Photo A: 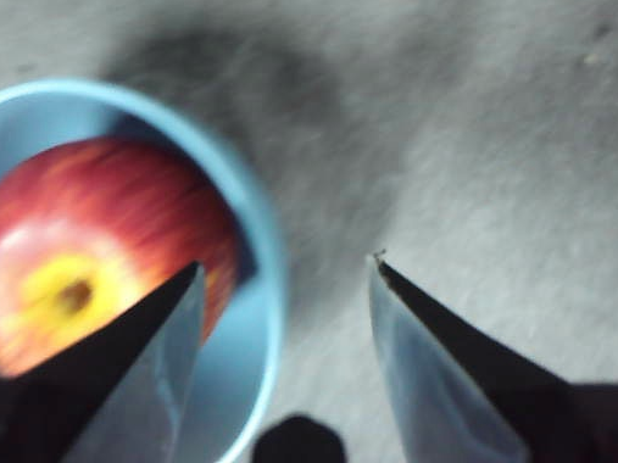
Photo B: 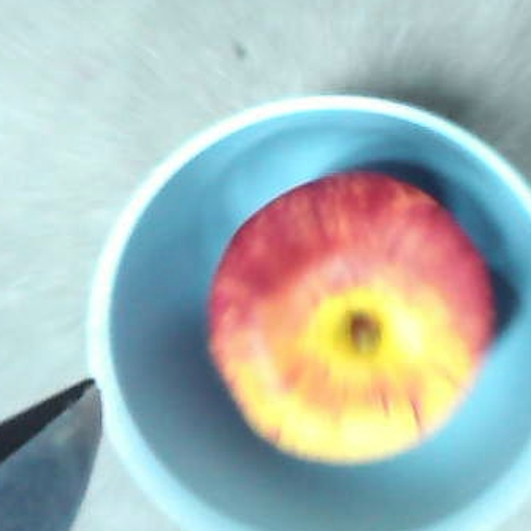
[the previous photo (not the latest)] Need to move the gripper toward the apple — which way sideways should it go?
Left
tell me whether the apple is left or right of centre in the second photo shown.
Right
